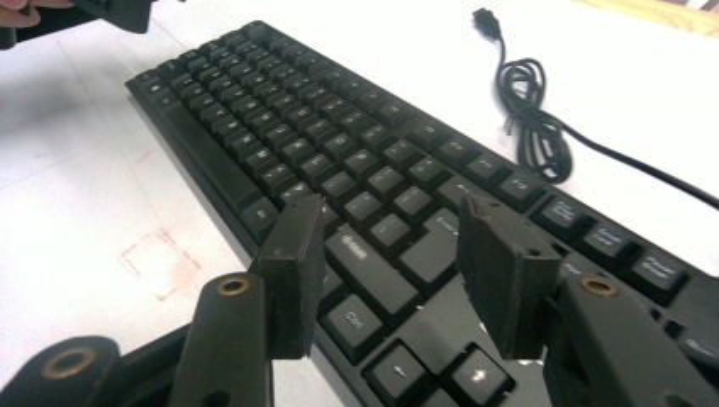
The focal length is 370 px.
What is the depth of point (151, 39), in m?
0.367
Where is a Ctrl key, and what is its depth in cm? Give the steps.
Pixel: (350, 323)
Opposite edges: (333, 309), (372, 347)
Size in pixels = sqrt((372 - 333)^2 + (347 - 309)^2) = 54 px
Actual size: about 2.0 cm
Distance = focal length * actual size / size in pixels = 370 * 2.0 / 54 = 13.7 cm
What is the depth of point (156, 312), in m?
0.171
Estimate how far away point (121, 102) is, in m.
0.296
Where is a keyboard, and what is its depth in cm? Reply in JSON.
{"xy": [284, 129], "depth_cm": 21.7}
